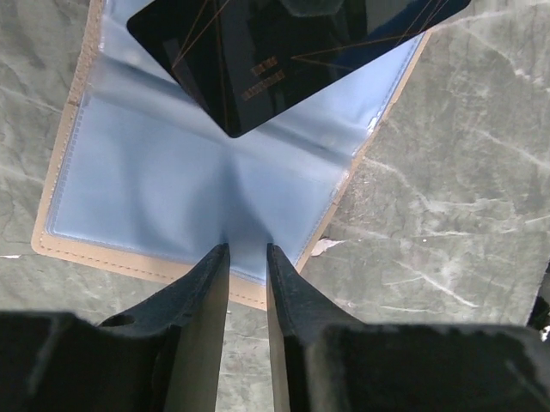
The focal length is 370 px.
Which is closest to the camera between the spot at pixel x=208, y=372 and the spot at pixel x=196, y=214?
The spot at pixel x=208, y=372

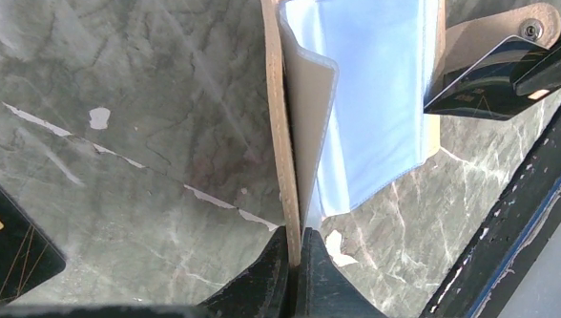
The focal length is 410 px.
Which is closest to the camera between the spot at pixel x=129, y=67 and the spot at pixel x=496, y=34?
The spot at pixel x=129, y=67

